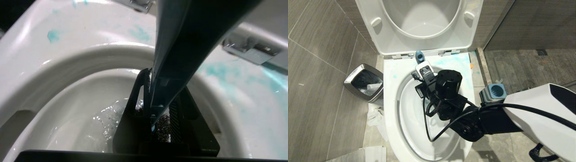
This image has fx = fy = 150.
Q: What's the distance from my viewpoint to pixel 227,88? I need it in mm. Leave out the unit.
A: 184
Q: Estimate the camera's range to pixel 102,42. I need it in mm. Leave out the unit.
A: 186
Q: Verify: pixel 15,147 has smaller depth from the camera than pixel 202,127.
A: No
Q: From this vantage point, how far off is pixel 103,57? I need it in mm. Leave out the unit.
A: 204
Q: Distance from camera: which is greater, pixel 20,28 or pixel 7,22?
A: pixel 7,22
